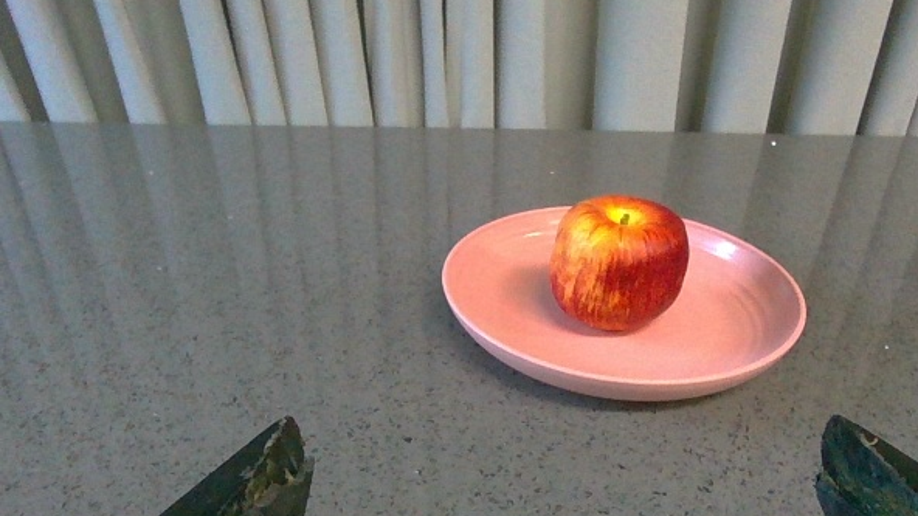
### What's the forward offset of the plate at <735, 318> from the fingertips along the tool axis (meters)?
0.213 m

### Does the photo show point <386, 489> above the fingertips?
no

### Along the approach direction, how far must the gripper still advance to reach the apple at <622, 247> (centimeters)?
18.9 cm

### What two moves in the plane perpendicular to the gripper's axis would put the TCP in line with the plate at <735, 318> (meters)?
0.125 m to the right, then 0.113 m down

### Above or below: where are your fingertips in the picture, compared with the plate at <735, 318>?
below

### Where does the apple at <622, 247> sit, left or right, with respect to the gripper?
right

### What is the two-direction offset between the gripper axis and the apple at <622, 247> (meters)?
0.052 m to the right, then 0.058 m down

